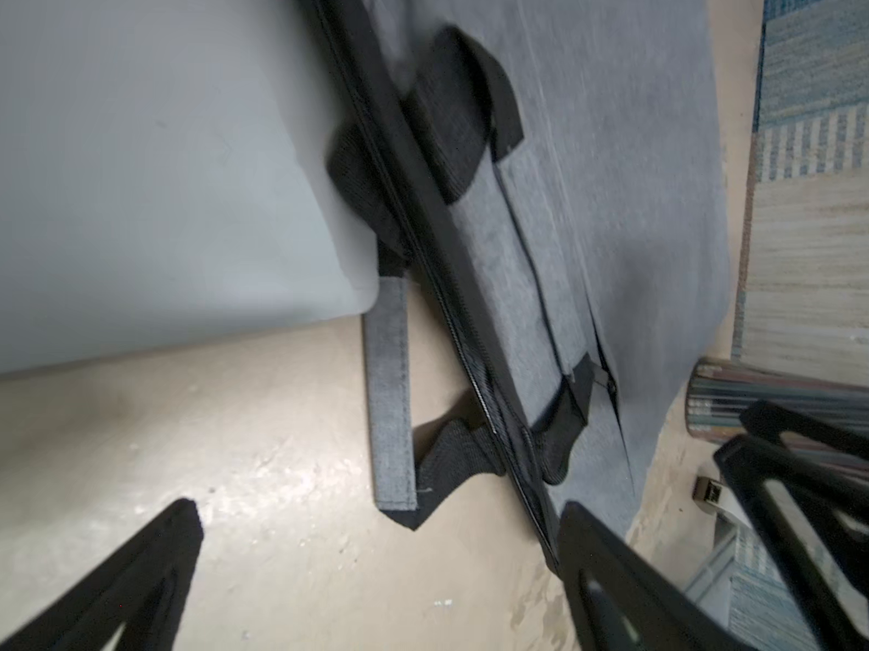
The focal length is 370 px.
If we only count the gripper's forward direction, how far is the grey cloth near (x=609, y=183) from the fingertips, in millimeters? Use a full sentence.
To be level with the grey cloth near (x=609, y=183), the gripper must still advance 142 millimeters.

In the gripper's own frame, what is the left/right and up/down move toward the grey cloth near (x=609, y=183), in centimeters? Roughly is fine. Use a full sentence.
The sideways and vertical offset from the gripper's axis to the grey cloth near (x=609, y=183) is 12 centimeters to the right and 6 centimeters up.

